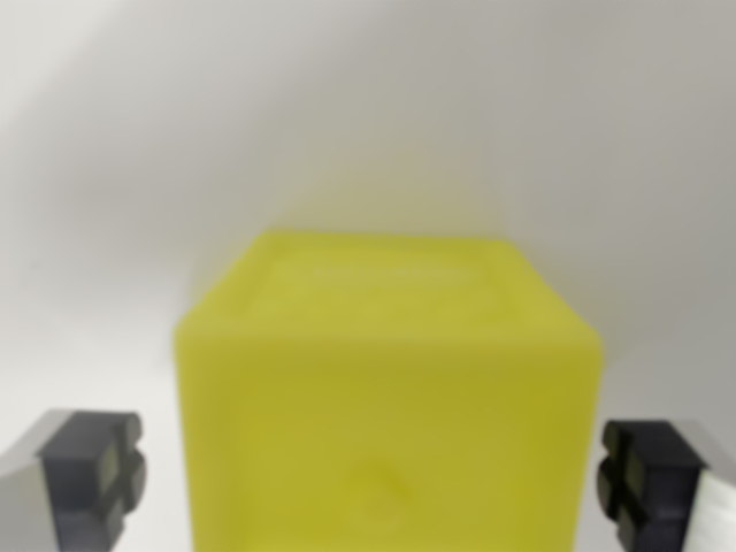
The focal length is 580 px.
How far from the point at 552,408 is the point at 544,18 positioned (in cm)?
7.6

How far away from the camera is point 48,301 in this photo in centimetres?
12.9

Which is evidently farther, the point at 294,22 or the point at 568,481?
the point at 294,22

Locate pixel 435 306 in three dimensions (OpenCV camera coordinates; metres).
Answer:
(0.009, 0.004, 0.088)

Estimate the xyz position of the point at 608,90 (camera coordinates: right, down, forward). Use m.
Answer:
(0.046, -0.037, 0.116)

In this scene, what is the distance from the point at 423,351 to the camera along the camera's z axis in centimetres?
7.5

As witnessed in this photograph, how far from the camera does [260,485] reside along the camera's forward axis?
0.08 m

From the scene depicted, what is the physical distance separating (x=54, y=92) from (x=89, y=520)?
0.08 meters

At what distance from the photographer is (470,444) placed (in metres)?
0.08

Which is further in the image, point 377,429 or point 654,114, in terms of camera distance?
point 654,114

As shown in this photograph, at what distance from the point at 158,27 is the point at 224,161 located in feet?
0.09

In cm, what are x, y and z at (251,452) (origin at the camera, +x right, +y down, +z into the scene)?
(-1.7, 2.3, 7.8)

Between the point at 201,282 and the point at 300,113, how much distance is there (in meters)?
0.04

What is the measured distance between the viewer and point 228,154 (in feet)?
0.39

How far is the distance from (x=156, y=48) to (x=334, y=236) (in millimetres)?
50

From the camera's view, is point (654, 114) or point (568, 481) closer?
point (568, 481)

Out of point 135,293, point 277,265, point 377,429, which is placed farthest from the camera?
point 135,293

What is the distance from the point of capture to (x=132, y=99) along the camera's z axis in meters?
0.12

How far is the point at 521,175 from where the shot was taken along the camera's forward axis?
0.397 feet

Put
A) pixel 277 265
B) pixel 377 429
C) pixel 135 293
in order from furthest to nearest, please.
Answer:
pixel 135 293 > pixel 277 265 > pixel 377 429

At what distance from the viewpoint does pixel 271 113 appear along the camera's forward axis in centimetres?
11.7

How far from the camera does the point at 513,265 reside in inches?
4.48

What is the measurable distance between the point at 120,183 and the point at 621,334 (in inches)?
4.45
